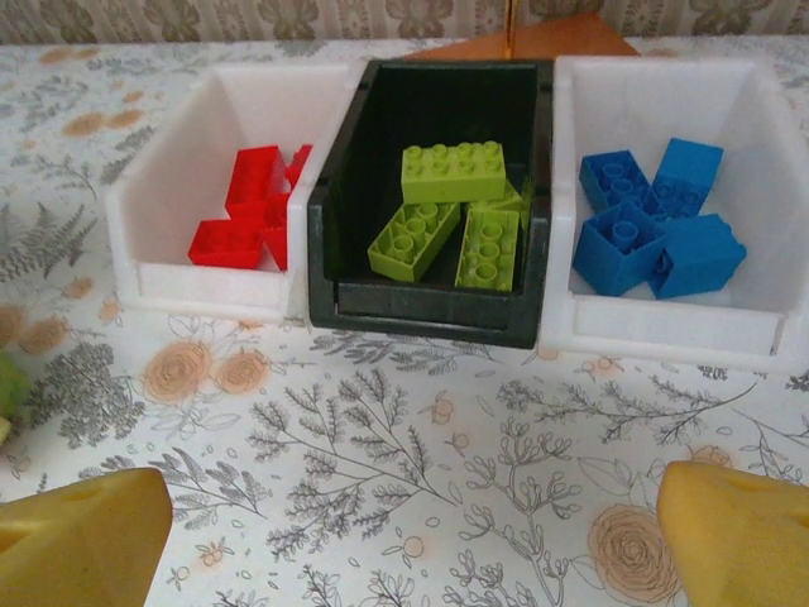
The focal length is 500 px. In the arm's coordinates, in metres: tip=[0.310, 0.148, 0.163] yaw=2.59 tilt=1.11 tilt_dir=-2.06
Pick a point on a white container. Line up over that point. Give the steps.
White container: pixel (613, 104)
Where the gripper would land: (455, 600)
Error right in the image ~ 0.122 m
Error up in the image ~ 0.261 m
Image right, in the arm's axes = (cos(yaw), sin(yaw)) = (cos(2.59), sin(2.59)) = (-0.852, 0.524)
Image up, in the arm's axes = (-sin(yaw), cos(yaw)) = (-0.524, -0.852)
Move = error right * image right + error up * image up = 0.122 * (-0.852, 0.524) + 0.261 * (-0.524, -0.852) = (-0.241, -0.158) m
Goal = tip + move = (0.310, 0.148) + (-0.241, -0.158) = (0.069, -0.010) m
Length of the move = sqrt((-0.241)**2 + (-0.158)**2) = 0.288 m
Lined up before moving (within 0.02 m)? 0.288 >= 0.02, so no
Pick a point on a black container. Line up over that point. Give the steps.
Black container: pixel (425, 104)
Where the gripper would land: (455, 600)
Error right in the image ~ 0.003 m
Error up in the image ~ 0.278 m
Image right, in the arm's axes = (cos(yaw), sin(yaw)) = (cos(2.59), sin(2.59)) = (-0.852, 0.524)
Image up, in the arm's axes = (-sin(yaw), cos(yaw)) = (-0.524, -0.852)
Move = error right * image right + error up * image up = 0.003 * (-0.852, 0.524) + 0.278 * (-0.524, -0.852) = (-0.148, -0.235) m
Goal = tip + move = (0.310, 0.148) + (-0.148, -0.235) = (0.162, -0.087) m
Length of the move = sqrt((-0.148)**2 + (-0.235)**2) = 0.278 m
Lined up before moving (within 0.02 m)? 0.278 >= 0.02, so no
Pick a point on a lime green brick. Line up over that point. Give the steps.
Lime green brick: pixel (406, 247)
Where the gripper would land: (455, 600)
Error right in the image ~ -0.016 m
Error up in the image ~ 0.188 m
Image right, in the arm's axes = (cos(yaw), sin(yaw)) = (cos(2.59), sin(2.59)) = (-0.852, 0.524)
Image up, in the arm's axes = (-sin(yaw), cos(yaw)) = (-0.524, -0.852)
Move = error right * image right + error up * image up = -0.016 * (-0.852, 0.524) + 0.188 * (-0.524, -0.852) = (-0.085, -0.169) m
Goal = tip + move = (0.310, 0.148) + (-0.085, -0.169) = (0.225, -0.021) m
Length of the move = sqrt((-0.085)**2 + (-0.169)**2) = 0.189 m
Lined up before moving (within 0.02 m)? 0.189 >= 0.02, so no
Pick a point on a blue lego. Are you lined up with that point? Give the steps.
Blue lego: pixel (703, 253)
Where the gripper would land: (455, 600)
Error right in the image ~ 0.144 m
Error up in the image ~ 0.150 m
Image right, in the arm's axes = (cos(yaw), sin(yaw)) = (cos(2.59), sin(2.59)) = (-0.852, 0.524)
Image up, in the arm's axes = (-sin(yaw), cos(yaw)) = (-0.524, -0.852)
Move = error right * image right + error up * image up = 0.144 * (-0.852, 0.524) + 0.150 * (-0.524, -0.852) = (-0.201, -0.052) m
Goal = tip + move = (0.310, 0.148) + (-0.201, -0.052) = (0.109, 0.096) m
Length of the move = sqrt((-0.201)**2 + (-0.052)**2) = 0.208 m
Lined up (within 0.02 m)? 0.208 >= 0.02, so no
